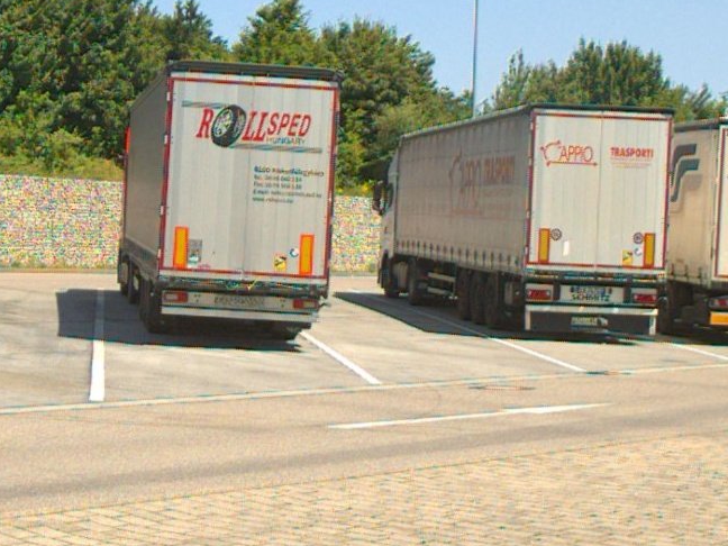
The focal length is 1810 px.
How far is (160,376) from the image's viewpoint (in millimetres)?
21760

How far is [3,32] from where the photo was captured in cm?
5626

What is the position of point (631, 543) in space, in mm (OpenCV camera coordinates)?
(1340, 1302, 9423)

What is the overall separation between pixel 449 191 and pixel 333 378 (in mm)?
16918

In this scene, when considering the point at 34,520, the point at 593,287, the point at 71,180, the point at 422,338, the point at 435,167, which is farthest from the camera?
the point at 71,180

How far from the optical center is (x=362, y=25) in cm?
7434

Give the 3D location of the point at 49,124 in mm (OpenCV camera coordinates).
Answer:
(-9940, -4520, 56835)

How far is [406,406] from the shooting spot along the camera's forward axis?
18894mm

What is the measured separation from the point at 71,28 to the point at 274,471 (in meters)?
47.5

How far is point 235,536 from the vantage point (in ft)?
29.6

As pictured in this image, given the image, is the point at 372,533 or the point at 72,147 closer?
the point at 372,533

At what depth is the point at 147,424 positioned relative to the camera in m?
16.1

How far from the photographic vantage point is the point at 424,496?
34.9 ft

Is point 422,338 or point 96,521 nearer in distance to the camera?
point 96,521

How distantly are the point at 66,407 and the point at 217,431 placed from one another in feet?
10.3

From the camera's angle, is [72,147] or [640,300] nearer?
[640,300]

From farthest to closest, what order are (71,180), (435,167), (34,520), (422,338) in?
(71,180)
(435,167)
(422,338)
(34,520)

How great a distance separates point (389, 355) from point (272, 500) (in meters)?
16.9

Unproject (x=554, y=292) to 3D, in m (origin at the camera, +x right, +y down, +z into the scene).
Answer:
(3.37, 0.33, 33.05)

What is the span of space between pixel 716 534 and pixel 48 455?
5.41m

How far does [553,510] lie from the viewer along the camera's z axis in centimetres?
1026

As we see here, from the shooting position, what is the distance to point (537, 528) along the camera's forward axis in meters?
9.67

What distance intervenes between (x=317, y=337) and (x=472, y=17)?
136ft
